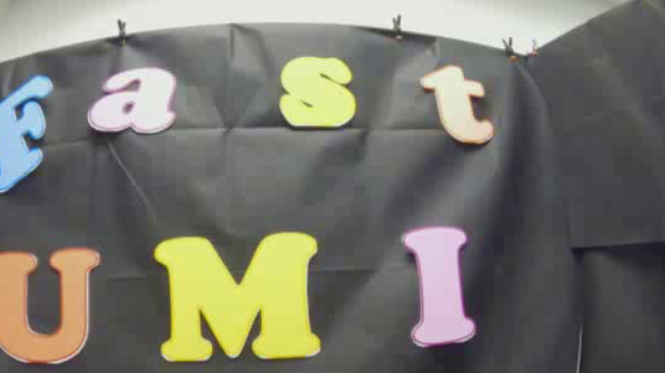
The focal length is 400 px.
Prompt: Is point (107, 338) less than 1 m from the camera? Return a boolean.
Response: true

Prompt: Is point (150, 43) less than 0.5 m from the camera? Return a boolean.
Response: false

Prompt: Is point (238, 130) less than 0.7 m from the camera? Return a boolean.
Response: false

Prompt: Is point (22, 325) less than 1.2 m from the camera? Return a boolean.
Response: true

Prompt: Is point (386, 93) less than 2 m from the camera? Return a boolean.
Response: true

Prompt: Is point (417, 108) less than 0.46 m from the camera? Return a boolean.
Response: false

